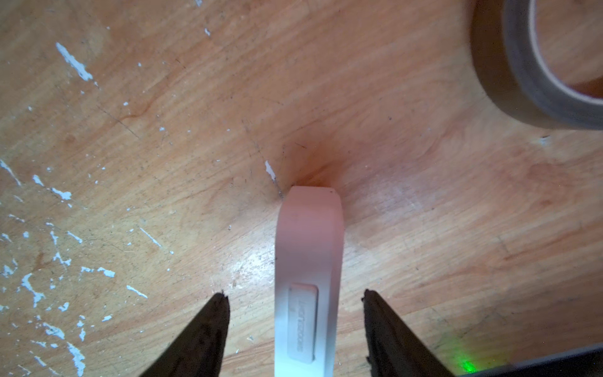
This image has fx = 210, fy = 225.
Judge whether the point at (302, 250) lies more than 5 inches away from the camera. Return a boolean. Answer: False
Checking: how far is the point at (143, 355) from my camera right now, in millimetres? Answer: 189 millimetres
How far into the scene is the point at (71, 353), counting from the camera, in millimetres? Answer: 201 millimetres
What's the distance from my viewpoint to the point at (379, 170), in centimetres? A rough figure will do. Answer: 13 centimetres
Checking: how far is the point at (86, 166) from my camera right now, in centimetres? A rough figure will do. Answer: 15 centimetres
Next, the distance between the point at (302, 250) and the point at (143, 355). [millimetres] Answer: 211 millimetres
